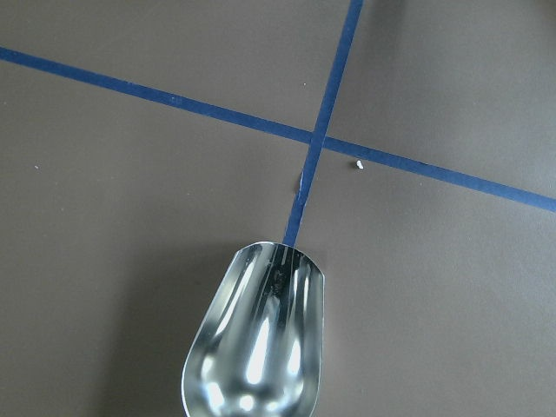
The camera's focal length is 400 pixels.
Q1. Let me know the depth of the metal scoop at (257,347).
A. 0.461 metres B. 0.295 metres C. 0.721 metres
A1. B

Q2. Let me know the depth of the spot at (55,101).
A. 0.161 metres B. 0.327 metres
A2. B

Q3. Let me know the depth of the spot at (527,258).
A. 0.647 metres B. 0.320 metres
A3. B

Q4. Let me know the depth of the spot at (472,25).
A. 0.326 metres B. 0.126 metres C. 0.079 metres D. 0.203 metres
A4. A

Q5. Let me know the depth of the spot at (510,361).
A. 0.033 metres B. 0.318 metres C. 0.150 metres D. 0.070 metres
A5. B

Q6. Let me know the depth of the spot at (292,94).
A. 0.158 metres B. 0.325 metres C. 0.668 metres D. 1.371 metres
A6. B

